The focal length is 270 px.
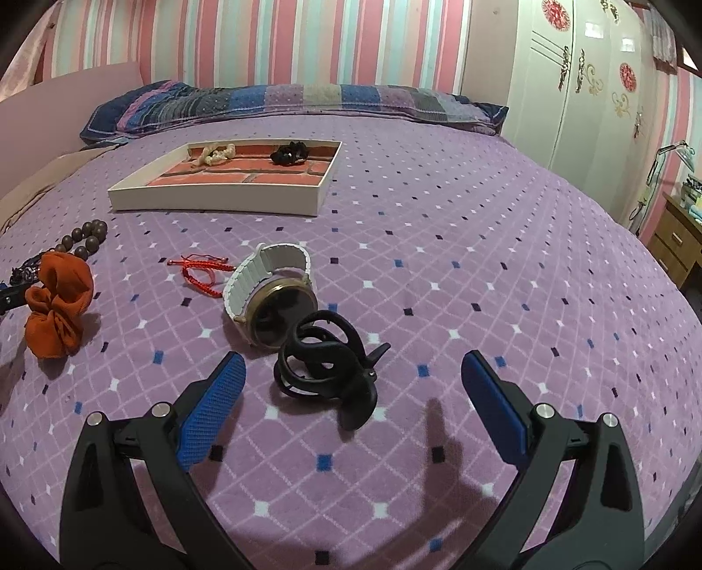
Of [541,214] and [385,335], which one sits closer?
[385,335]

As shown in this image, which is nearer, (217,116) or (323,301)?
(323,301)

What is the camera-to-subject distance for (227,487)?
0.286ft

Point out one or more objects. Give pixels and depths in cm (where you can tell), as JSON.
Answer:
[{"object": "white-strap watch", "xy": [272, 287], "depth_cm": 13.6}, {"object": "red cord bracelet", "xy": [202, 272]}, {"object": "white wardrobe", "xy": [583, 79]}]

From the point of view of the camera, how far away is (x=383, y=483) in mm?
96

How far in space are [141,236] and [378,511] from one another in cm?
32.0

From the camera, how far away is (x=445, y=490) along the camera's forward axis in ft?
0.299

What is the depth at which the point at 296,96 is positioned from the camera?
93.2cm

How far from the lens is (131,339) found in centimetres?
13.5

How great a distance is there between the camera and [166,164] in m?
0.389

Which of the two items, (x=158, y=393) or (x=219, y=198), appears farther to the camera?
(x=219, y=198)

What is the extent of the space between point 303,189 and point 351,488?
0.831 feet

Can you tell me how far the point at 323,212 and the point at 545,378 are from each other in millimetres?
260

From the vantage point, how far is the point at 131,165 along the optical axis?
1.588 feet

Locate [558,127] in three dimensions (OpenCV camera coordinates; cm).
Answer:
(115.9, -84.1, 99.0)

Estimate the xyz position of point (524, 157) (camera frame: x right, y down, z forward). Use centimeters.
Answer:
(67.8, -47.3, 81.5)

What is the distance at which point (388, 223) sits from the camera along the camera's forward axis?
280 mm

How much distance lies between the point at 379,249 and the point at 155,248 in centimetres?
21.9
